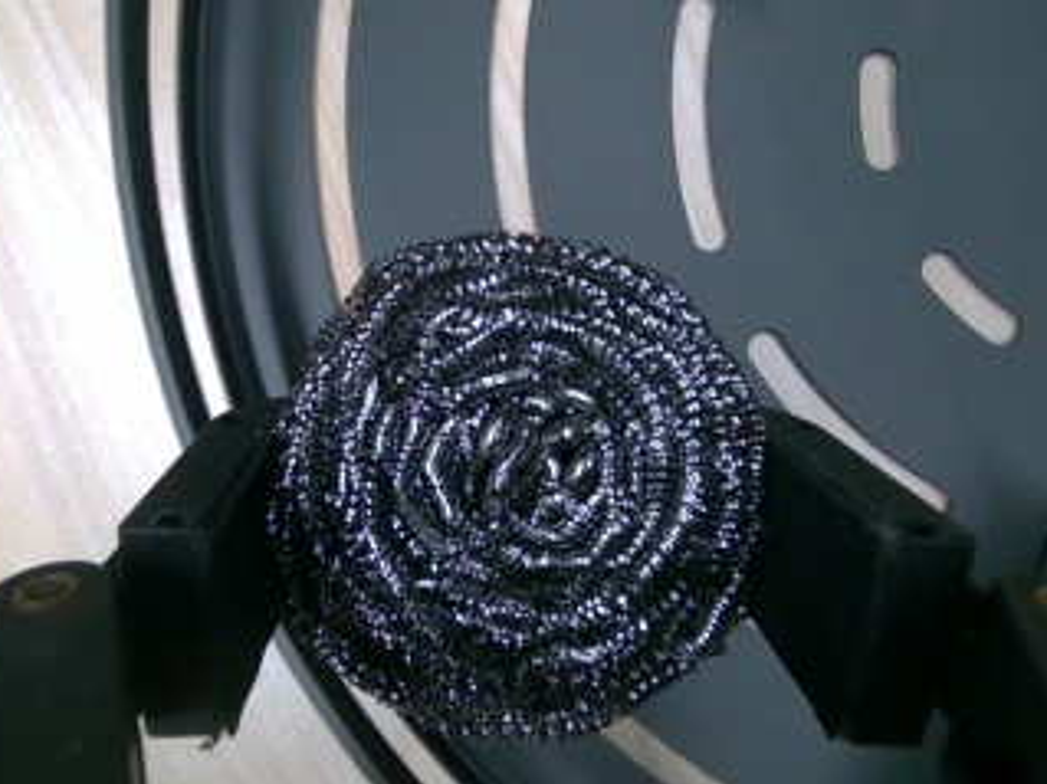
As far as I can tell, the coiled scourer @ [516, 510] is 7.9 centimeters from the camera.
